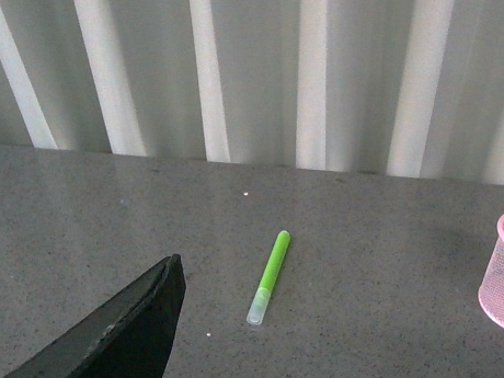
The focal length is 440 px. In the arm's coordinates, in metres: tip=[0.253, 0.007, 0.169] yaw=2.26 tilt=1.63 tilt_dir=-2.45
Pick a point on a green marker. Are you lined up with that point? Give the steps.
Green marker: pixel (254, 318)
Where the gripper would land if lowered straight down: below the picture
Offset right in the picture ≈ -0.062 m
Offset up in the picture ≈ 0.244 m
Picture right, in the arm's axes = (cos(yaw), sin(yaw)) = (cos(2.26), sin(2.26)) = (-0.636, 0.772)
Picture up, in the arm's axes = (-sin(yaw), cos(yaw)) = (-0.772, -0.636)
Move = offset right × picture right + offset up × picture up = -0.062 × (-0.636, 0.772) + 0.244 × (-0.772, -0.636) = (-0.149, -0.203) m
New position = tip + move = (0.253, 0.007) + (-0.149, -0.203) = (0.104, -0.196) m
Length of the move = √((-0.149)² + (-0.203)²) = 0.252 m
Lined up (within 0.02 m)? 0.252 ≥ 0.02, so no
